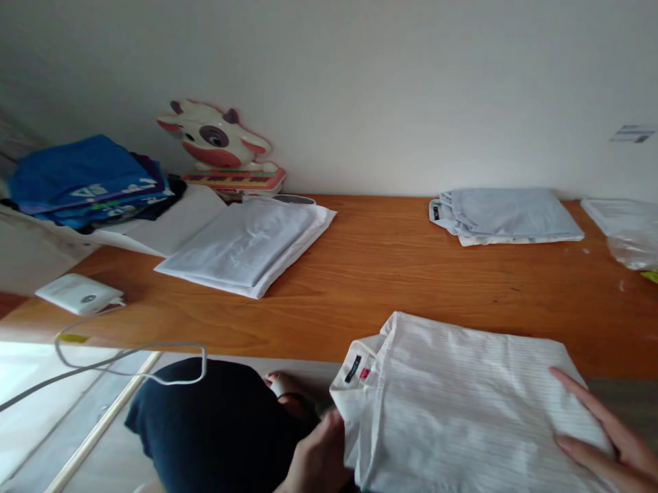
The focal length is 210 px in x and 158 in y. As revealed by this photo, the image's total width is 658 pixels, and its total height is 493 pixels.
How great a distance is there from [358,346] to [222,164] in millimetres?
691

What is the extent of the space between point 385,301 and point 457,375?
0.190 metres

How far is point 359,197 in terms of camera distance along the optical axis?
0.709 meters

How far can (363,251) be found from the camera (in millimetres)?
522

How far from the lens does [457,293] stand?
1.301ft

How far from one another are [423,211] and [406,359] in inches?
19.93

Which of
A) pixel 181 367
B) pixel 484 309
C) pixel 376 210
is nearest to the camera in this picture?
pixel 484 309

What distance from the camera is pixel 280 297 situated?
0.479 m

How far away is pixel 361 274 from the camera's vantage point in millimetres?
477

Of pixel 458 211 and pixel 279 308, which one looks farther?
pixel 458 211

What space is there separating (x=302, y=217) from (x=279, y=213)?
6.3 cm

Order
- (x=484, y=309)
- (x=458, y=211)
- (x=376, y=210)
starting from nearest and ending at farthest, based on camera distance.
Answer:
(x=484, y=309) < (x=458, y=211) < (x=376, y=210)

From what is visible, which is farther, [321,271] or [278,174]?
[278,174]

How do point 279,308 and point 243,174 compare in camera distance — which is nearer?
point 279,308

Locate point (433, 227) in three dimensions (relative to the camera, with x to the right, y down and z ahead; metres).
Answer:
(0.289, -0.070, 0.544)

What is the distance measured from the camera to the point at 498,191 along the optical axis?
535mm

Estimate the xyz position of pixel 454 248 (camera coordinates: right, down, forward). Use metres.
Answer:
(0.314, 0.005, 0.484)

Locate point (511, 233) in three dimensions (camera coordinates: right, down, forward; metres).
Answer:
(0.442, -0.043, 0.437)

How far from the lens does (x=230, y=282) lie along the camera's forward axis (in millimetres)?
511

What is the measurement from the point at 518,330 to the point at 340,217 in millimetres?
549

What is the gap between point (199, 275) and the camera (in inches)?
21.05

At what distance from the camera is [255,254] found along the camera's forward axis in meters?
0.551

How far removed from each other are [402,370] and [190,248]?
1.896ft
